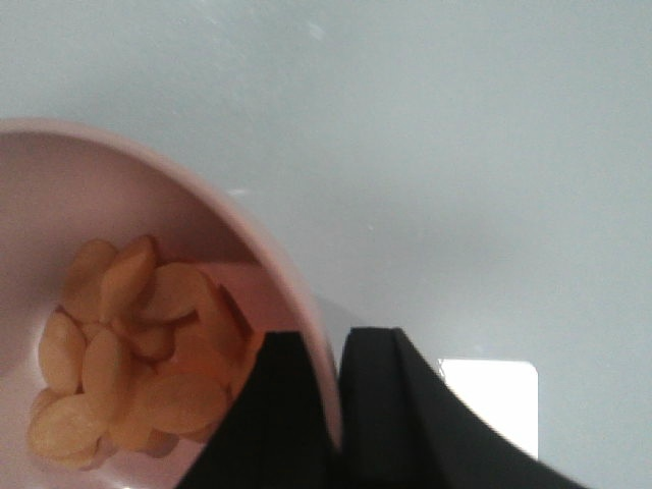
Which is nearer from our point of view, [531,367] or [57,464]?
[57,464]

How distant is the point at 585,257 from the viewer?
0.617ft

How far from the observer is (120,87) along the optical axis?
0.207 m

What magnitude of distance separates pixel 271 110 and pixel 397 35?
0.186ft

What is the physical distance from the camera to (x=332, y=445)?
8.1 centimetres

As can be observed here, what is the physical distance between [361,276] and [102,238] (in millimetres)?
95

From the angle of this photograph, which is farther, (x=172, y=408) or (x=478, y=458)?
(x=172, y=408)

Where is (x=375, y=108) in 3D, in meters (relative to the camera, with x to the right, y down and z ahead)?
(0.020, -0.048, 0.196)

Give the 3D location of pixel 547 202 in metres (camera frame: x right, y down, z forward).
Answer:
(0.084, -0.011, 0.189)

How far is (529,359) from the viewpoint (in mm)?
189

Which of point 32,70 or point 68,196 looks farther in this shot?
point 32,70

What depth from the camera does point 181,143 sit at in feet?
0.670

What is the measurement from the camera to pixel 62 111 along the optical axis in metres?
0.210

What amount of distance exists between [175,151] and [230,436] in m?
0.150

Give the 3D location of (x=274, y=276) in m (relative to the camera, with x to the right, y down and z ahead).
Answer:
(-0.017, 0.015, 0.173)

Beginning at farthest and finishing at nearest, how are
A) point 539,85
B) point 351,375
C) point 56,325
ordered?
1. point 539,85
2. point 56,325
3. point 351,375

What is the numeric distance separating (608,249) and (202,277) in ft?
0.481

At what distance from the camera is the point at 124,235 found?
5.70 inches

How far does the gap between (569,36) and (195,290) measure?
6.38 inches

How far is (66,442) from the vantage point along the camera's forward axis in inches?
6.01

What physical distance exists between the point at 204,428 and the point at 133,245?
5.9 cm

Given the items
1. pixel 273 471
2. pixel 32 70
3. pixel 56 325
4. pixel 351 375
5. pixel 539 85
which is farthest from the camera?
pixel 32 70

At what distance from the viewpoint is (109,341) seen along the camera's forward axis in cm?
15.4
